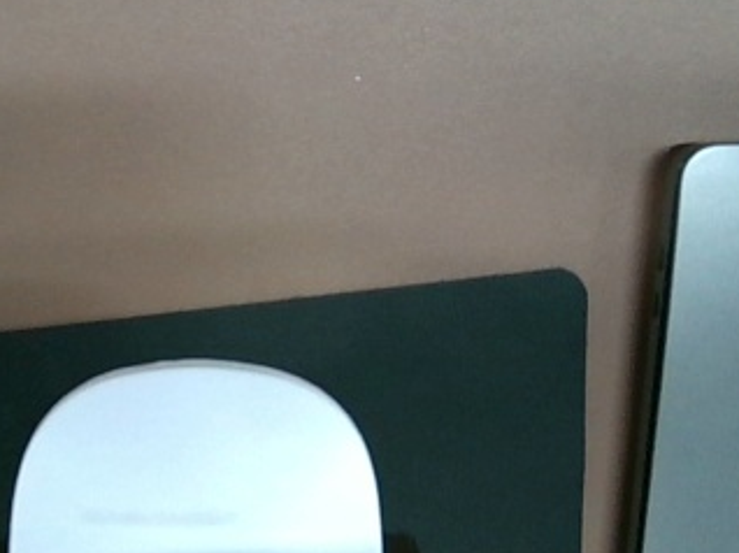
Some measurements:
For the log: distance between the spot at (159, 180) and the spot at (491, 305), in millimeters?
~105 mm
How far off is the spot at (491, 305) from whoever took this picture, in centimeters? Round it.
Close to 27 cm.
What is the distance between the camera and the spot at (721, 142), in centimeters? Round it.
About 28 cm.
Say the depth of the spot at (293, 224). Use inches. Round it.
Roughly 10 in.
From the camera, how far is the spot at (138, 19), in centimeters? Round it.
22 cm, roughly.
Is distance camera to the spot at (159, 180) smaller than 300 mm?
yes
